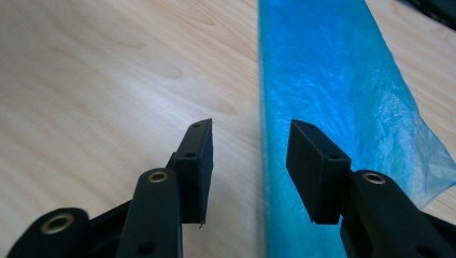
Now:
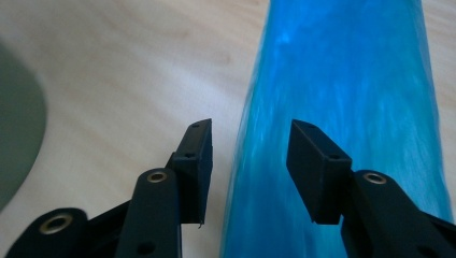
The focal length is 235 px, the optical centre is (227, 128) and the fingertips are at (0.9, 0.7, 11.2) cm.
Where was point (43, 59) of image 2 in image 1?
out of view
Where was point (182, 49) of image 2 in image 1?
[137, 62]
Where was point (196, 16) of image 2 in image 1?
[153, 29]
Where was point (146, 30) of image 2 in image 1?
[101, 39]
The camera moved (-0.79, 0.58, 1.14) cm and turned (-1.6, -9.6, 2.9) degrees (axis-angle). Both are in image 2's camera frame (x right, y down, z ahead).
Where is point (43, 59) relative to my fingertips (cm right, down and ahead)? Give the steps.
Match in image 1: out of view, so can't triangulate
Estimated depth ≈ 17.6 cm
Right of the camera ≈ -14.0 cm
Down from the camera ≈ -5.2 cm
Offset = (right, down, depth) − fingertips = (-14.0, -5.2, 17.6) − (0.9, 0.7, 11.2) = (-14.9, -5.9, 6.4) cm
Would the fingertips close on that exact spot? no
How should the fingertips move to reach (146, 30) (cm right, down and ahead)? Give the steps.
Match in image 1: (101, 39)
Lens distortion: small
Without the rotation = (101, 39) rotated by (1.6, 9.6, -2.9) degrees = (143, 43)
Parallax in y = 43 − 30 = 13 px
Pixels from centre = 43 − 128 = -85 px
Depth = (focal length × move down − pixels from centre × move ahead) / parallax = (235 × 0.58 − (-85) × 1.14) / 13 = (136.3 − (-96.9)) / 13 = 233.2 / 13 = 17.9 cm
Right of the camera = (x − centre x) × depth / focal length = (146 − 227) × 17.9 / 235 = -6.2 cm
Down from the camera = (y − centre y) × depth / focal length = (30 − 128) × 17.9 / 235 = -7.5 cm
Offset = (right, down, depth) − fingertips = (-6.2, -7.5, 17.9) − (0.9, 0.7, 11.2) = (-7.1, -8.2, 6.7) cm
Would the fingertips close on that exact spot? no
